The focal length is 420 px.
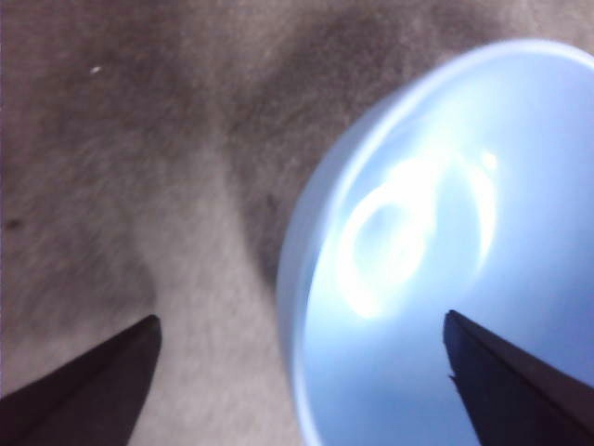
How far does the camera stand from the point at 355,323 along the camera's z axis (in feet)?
0.513

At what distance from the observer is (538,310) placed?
163 mm

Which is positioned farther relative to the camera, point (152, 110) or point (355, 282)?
point (355, 282)

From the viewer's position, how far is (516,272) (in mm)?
166

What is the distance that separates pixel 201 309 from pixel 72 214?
50mm

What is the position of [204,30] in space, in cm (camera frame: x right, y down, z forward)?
(-3.0, -5.9, 13.0)

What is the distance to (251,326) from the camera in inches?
6.02

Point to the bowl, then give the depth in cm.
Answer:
(445, 233), 16.3 cm

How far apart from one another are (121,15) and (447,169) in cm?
11.7

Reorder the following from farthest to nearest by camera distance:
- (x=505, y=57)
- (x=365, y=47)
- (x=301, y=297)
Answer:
(x=365, y=47) → (x=505, y=57) → (x=301, y=297)

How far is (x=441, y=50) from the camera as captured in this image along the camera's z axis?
16.4 cm

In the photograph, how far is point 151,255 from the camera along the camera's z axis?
135 mm

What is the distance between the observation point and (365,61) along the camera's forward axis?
0.499 ft

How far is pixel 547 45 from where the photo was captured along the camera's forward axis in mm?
110

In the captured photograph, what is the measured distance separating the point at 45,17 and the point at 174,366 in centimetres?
11.2

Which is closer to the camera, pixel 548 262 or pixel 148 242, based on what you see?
pixel 148 242

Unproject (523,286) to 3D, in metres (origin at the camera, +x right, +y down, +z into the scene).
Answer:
(0.086, 0.025, 0.165)

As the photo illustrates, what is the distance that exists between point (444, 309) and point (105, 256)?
125 millimetres
